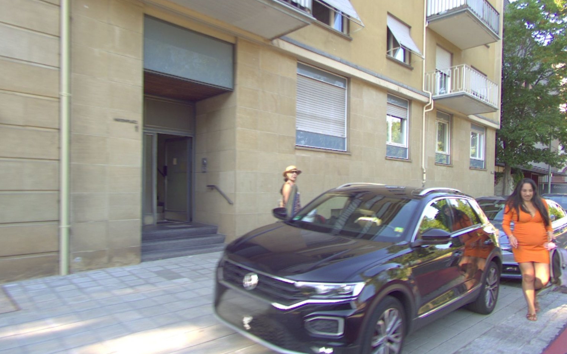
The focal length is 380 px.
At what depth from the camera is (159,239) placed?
282 inches

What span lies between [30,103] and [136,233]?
2.57 metres

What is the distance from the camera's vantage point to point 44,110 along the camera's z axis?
5323 mm

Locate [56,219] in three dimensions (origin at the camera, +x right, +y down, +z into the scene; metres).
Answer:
(-3.48, 0.62, 5.44)

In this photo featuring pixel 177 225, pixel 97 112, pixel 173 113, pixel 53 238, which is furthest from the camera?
pixel 173 113

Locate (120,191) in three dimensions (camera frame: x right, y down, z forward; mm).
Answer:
(-2796, 233, 6192)

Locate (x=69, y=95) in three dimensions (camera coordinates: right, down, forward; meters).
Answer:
(-3.34, -1.23, 5.60)

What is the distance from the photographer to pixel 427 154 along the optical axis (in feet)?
49.4

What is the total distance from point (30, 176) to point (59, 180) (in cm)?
40

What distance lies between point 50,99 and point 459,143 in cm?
1638

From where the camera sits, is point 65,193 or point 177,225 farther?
point 177,225

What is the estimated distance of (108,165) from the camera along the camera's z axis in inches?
238

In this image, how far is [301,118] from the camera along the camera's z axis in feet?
32.3

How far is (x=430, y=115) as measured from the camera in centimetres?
1520

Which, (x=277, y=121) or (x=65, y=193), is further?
(x=277, y=121)

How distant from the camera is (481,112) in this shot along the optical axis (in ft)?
61.4

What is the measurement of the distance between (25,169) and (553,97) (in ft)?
81.7

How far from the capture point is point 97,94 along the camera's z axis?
5.91m

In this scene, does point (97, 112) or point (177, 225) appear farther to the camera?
point (177, 225)

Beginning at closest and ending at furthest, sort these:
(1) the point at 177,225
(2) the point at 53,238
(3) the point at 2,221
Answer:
(3) the point at 2,221 < (2) the point at 53,238 < (1) the point at 177,225

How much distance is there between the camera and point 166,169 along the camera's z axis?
31.1 ft

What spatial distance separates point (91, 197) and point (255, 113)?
4027mm

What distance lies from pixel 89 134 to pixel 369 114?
8588 millimetres
